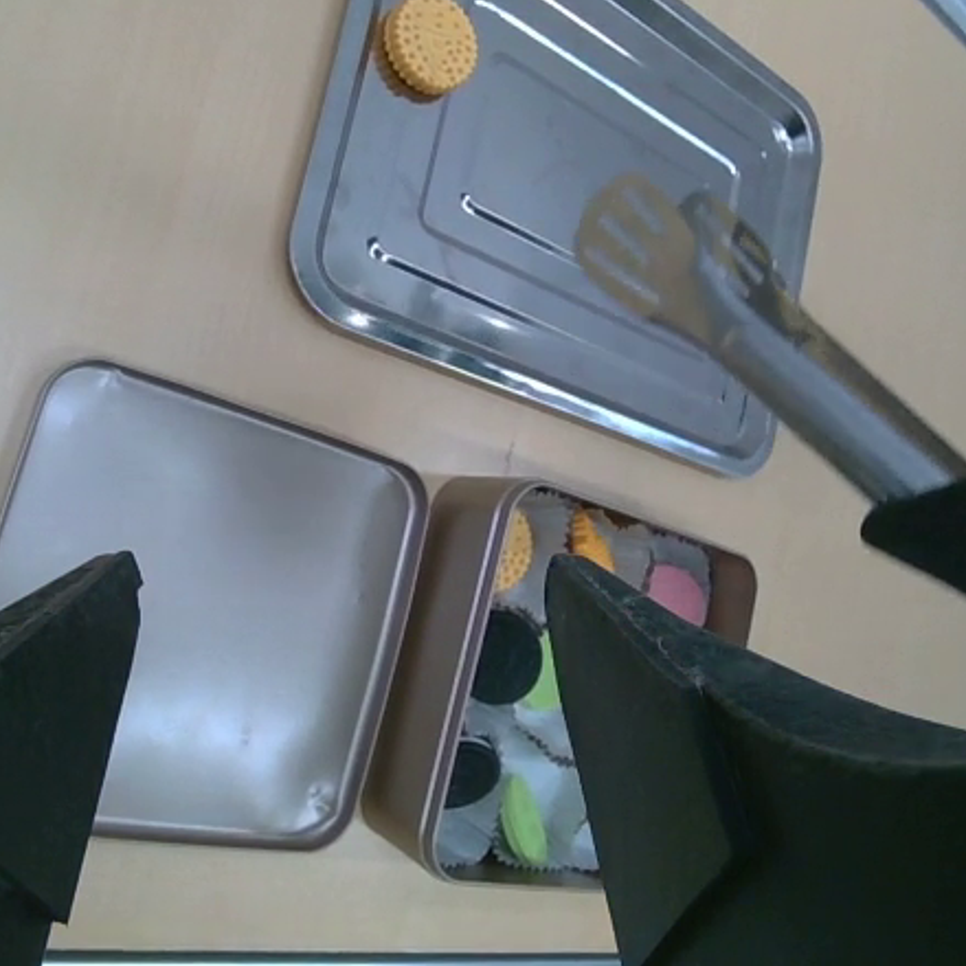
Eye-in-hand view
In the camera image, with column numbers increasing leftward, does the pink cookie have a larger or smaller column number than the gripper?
smaller
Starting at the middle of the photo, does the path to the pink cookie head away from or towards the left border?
away from
